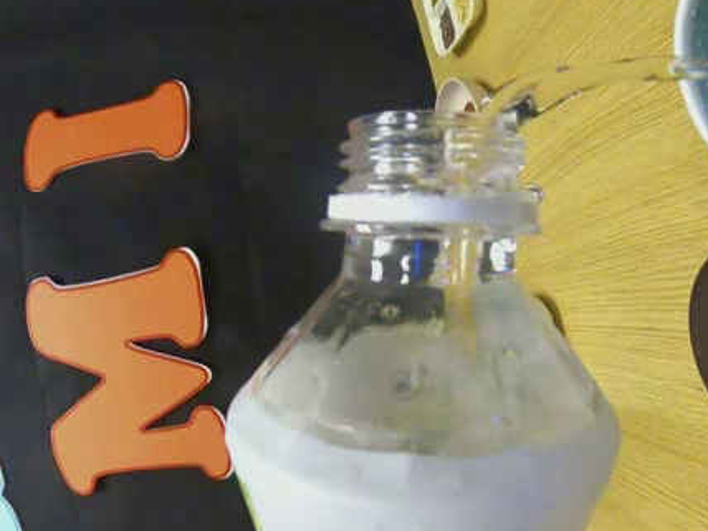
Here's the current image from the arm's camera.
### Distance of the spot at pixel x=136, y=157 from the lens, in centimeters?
roughly 75.7 cm

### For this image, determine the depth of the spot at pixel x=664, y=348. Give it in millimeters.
roughly 306 mm

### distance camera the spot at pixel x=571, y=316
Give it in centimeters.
roughly 43.5 cm

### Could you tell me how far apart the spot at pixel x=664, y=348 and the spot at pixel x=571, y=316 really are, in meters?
roughly 0.131 m

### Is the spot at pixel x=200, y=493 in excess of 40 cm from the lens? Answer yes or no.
yes

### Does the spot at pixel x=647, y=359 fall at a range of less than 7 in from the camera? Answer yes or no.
no

